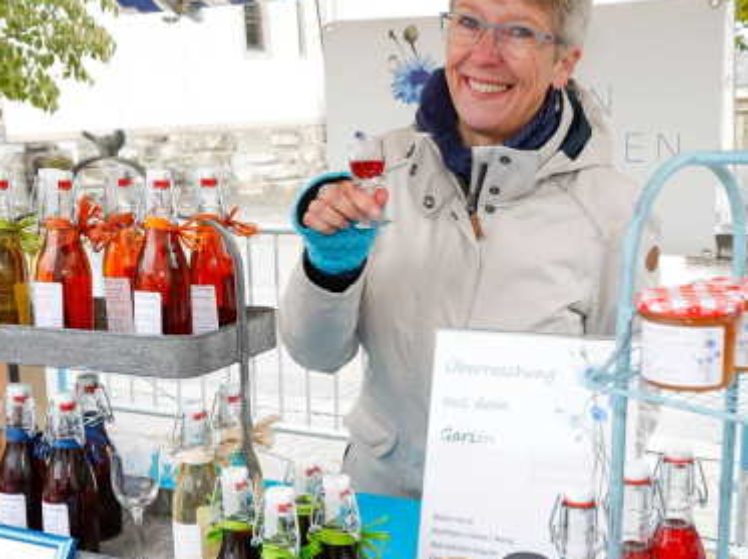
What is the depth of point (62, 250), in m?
1.62
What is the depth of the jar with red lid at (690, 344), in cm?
94.5
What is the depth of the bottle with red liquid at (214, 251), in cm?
160.2
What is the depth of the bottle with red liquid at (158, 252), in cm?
154.4
